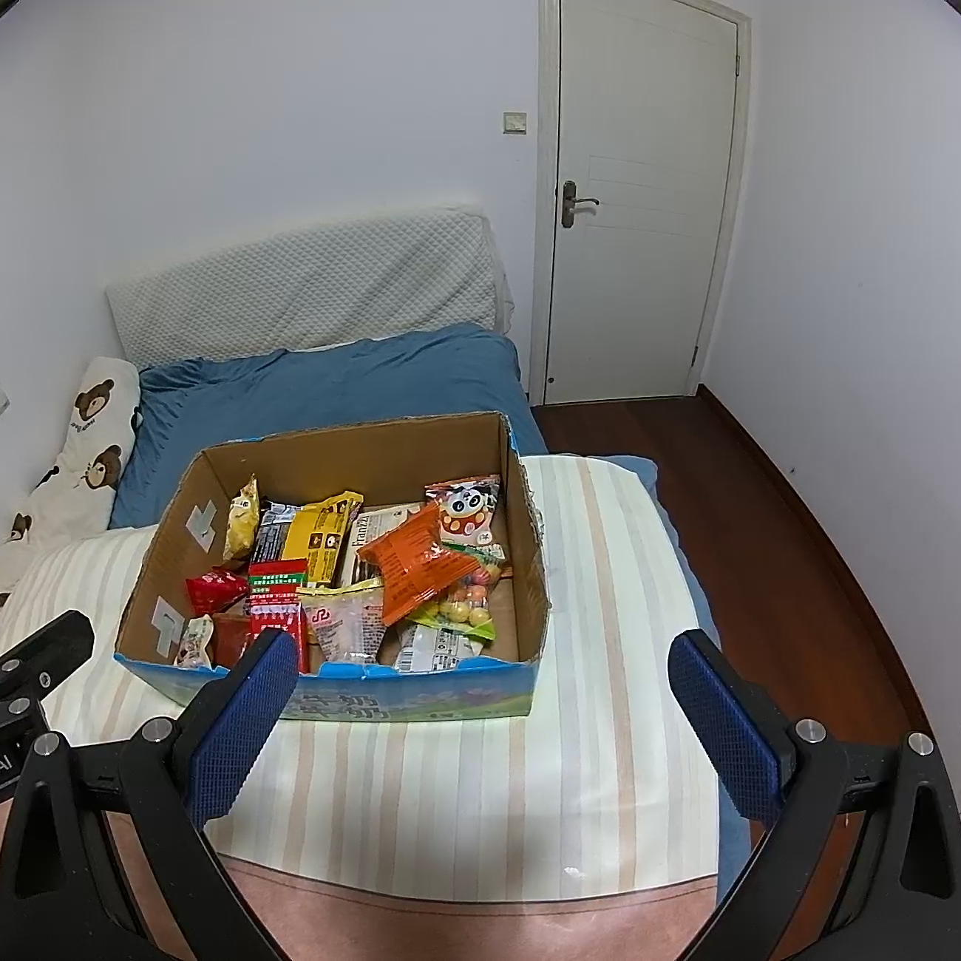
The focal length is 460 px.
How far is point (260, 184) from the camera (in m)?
1.138
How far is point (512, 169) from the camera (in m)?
1.271
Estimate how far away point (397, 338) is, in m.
1.488
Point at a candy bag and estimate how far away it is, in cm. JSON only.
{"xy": [417, 565], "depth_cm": 33.8}
